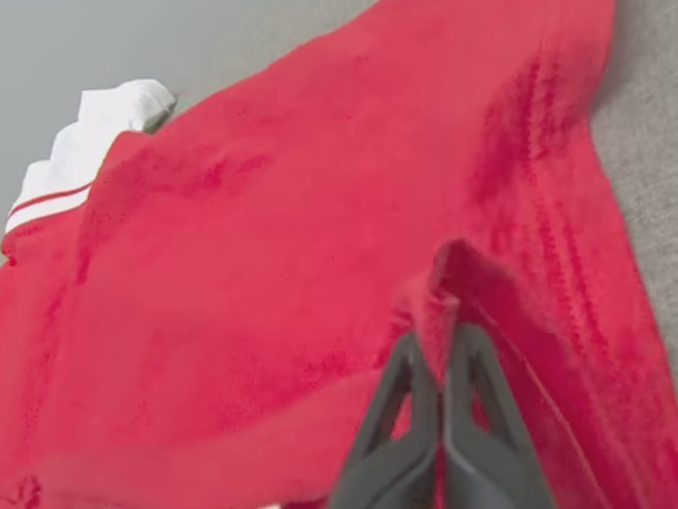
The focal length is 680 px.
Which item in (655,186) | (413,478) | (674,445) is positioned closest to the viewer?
(413,478)

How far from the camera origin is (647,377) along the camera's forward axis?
0.129 metres

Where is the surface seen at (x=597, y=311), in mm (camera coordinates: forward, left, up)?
(142, -56, -12)

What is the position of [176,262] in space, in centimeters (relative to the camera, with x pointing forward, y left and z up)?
(28.3, 6.5, -0.3)

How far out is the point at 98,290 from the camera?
32.0 centimetres

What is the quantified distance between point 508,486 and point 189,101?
13.83 inches

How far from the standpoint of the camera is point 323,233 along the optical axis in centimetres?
22.4

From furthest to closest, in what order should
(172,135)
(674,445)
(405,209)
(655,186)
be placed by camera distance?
(172,135) → (405,209) → (655,186) → (674,445)

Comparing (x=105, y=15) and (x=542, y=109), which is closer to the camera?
(x=542, y=109)

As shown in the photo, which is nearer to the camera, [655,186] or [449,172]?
[655,186]

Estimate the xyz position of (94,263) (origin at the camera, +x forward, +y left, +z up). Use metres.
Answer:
(0.342, 0.116, -0.005)

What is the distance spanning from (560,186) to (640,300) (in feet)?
0.128

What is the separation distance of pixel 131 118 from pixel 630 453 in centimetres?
34.8

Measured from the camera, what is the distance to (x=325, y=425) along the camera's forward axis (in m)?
0.154

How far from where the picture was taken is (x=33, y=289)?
379 millimetres

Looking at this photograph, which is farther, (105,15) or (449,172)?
(105,15)

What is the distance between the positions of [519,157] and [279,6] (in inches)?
8.95

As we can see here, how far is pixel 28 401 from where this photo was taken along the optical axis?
0.329 metres

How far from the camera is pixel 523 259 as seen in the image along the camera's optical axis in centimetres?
16.0

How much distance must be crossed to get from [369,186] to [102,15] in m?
0.654

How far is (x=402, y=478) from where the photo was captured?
2.92 inches

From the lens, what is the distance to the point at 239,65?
360 mm

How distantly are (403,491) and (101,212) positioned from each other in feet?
0.993
